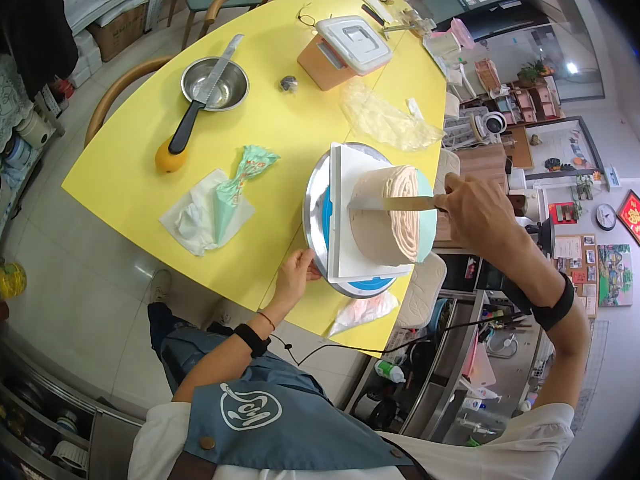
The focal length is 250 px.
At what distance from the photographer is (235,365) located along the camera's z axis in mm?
311

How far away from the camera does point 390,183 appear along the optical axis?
41.6 cm

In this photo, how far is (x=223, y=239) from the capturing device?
45.2 centimetres

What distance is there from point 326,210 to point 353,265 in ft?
0.386

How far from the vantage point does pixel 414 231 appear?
0.439 m

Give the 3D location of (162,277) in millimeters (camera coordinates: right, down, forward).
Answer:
(-688, 164, 909)

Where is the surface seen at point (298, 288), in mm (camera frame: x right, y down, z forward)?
(-35, 78, 394)

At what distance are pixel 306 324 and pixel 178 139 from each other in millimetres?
506

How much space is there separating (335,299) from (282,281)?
256mm

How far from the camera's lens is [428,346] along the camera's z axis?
147.9 cm

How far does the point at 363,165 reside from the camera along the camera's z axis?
0.508 metres

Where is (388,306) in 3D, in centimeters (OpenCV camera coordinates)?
(21.6, 20.6, 73.3)

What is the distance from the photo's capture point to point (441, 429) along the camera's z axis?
4.009 feet

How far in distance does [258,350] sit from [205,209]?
273 millimetres

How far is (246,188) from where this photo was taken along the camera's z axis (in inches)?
19.81

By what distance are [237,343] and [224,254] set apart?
19.7 centimetres

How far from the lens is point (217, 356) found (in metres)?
0.296
